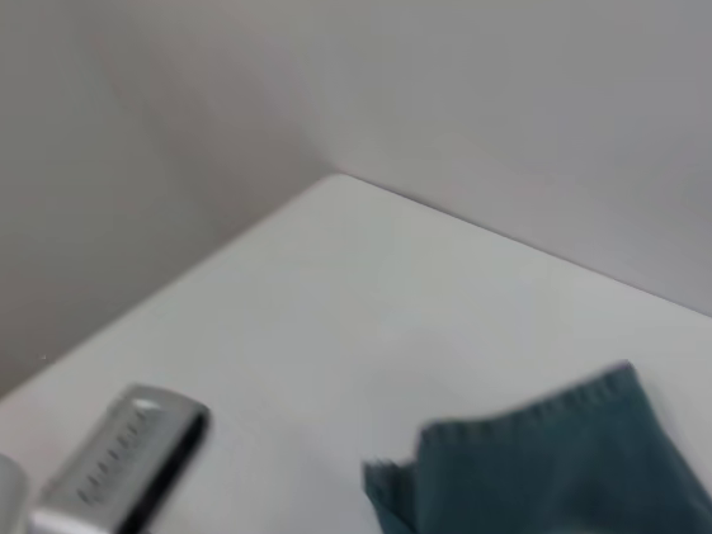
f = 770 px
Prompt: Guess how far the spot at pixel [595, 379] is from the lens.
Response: 56.3 cm

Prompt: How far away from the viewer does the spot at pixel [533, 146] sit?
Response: 58.5 cm

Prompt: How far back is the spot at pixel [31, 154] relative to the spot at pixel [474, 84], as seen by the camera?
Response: 56.2 cm

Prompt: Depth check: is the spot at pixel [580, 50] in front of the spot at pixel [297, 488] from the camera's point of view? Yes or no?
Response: yes

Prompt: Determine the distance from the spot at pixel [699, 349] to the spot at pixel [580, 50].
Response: 23.0 cm

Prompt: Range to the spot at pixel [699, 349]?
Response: 54.5 cm

